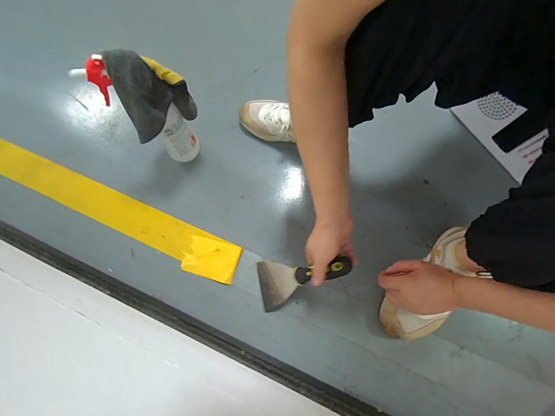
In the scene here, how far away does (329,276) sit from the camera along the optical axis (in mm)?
430

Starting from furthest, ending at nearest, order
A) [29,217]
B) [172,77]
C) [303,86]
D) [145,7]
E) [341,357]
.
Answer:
[145,7]
[29,217]
[341,357]
[172,77]
[303,86]

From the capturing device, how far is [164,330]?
0.434m

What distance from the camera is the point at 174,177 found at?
618 mm

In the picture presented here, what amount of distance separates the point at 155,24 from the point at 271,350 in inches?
34.00

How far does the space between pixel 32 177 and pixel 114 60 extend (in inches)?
17.67

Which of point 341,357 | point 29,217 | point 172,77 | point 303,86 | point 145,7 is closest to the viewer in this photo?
point 303,86

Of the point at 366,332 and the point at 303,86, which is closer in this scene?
the point at 303,86

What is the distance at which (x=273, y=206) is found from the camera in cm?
58.4

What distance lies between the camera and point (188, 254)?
557mm

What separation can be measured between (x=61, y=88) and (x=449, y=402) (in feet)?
3.940

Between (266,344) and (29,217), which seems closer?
(266,344)

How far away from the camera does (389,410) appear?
455mm

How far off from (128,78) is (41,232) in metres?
0.411

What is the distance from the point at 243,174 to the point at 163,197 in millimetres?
186

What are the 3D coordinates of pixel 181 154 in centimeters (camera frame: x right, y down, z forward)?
(-20.9, -11.7, 58.2)

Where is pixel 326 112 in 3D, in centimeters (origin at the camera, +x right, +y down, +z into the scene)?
(5.8, -11.3, 31.6)

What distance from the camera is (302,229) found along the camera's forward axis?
55.9 centimetres

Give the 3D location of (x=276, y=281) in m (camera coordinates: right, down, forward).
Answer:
(-0.002, 0.140, 0.508)

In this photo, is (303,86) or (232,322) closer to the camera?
(303,86)

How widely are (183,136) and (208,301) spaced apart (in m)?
0.337

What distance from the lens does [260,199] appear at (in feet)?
1.937

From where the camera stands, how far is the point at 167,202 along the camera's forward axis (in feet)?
1.938
